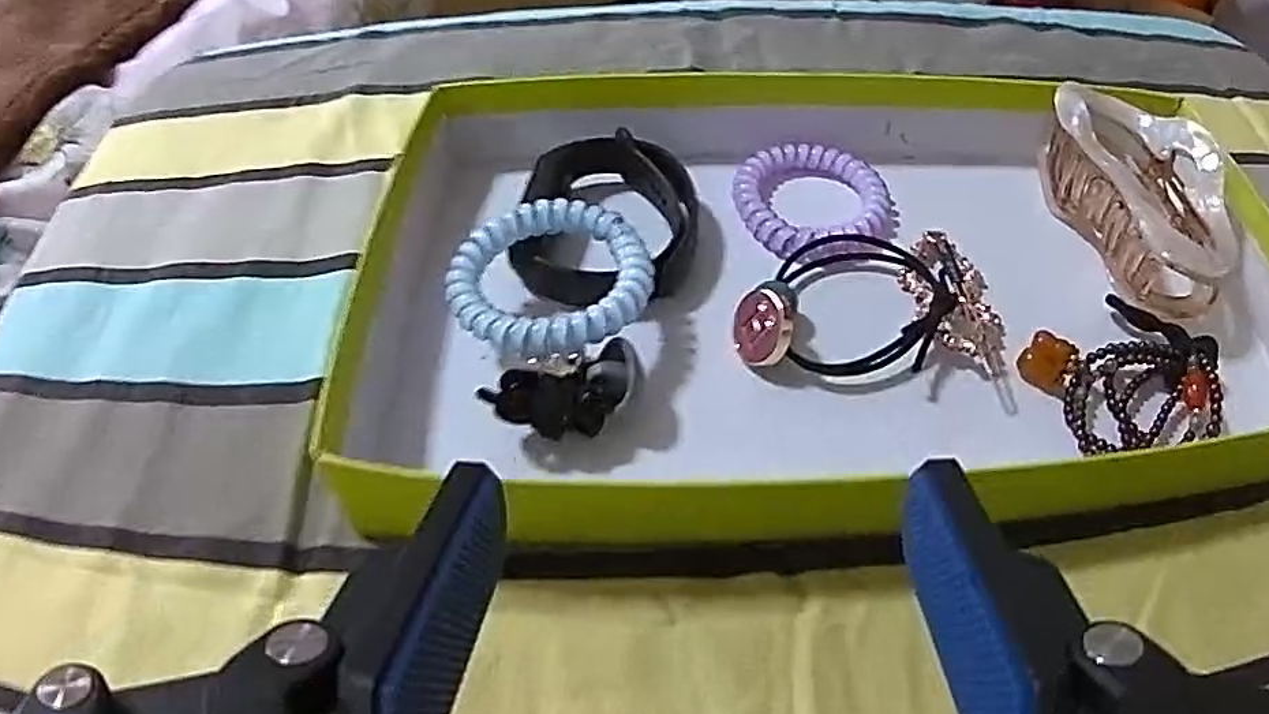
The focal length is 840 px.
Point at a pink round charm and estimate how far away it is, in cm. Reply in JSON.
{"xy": [768, 310], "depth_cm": 22.1}
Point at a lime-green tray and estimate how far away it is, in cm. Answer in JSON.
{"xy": [617, 513], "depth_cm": 17.3}
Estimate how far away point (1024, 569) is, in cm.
9.0
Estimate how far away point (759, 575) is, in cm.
18.5
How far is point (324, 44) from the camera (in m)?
0.359
